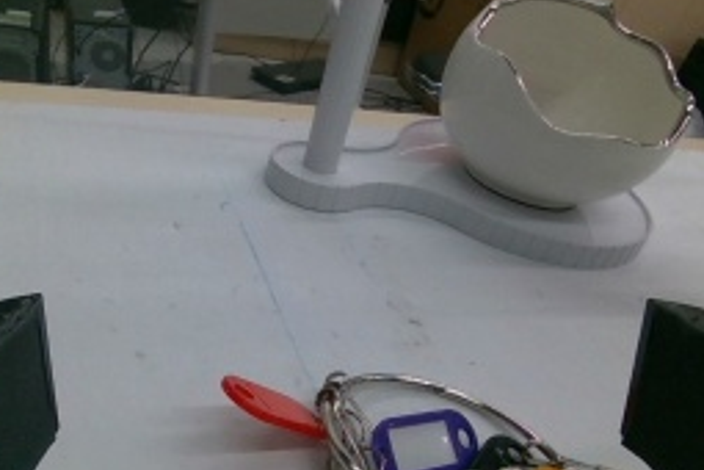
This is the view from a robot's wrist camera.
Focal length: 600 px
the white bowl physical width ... 13 centimeters
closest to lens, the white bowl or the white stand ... The white stand
